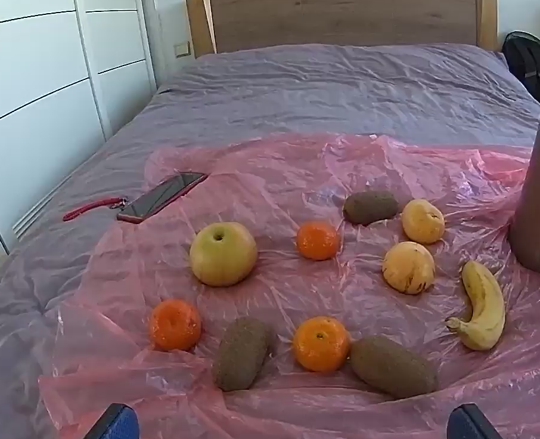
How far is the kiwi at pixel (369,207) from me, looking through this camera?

The range from the camera to the kiwi at pixel (369,207) is 43.2 cm.

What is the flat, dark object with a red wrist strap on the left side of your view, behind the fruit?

A mobile phone

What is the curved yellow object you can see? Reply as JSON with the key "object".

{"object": "banana"}

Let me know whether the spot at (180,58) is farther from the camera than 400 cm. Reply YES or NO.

NO

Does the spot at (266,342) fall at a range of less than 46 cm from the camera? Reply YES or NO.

YES

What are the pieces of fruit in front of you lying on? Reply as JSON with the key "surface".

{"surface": "pink plastic sheet"}

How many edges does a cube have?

A cube has twelve edges.

